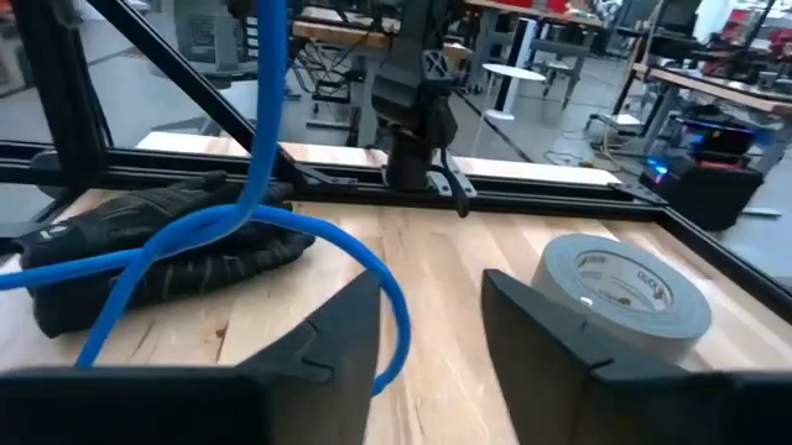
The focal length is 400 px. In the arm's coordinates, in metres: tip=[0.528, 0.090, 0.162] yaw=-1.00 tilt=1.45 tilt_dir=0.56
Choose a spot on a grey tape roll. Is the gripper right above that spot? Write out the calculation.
Grey tape roll: pixel (603, 277)
Where the gripper would land: below the image
Error right in the image ≈ 0.191 m
Error up in the image ≈ 0.208 m
Image right, in the arm's axes = (cos(yaw), sin(yaw)) = (cos(-1.00), sin(-1.00)) = (0.540, -0.841)
Image up, in the arm's axes = (-sin(yaw), cos(yaw)) = (0.841, 0.540)
Move = error right × image right + error up × image up = 0.191 × (0.540, -0.841) + 0.208 × (0.841, 0.540) = (0.278, -0.048) m
Goal = tip + move = (0.528, 0.090) + (0.278, -0.048) = (0.806, 0.042) m
Length of the move = √(0.278² + (-0.048)²) = 0.282 m
Lined up (within 0.02 m)? 0.282 ≥ 0.02, so no
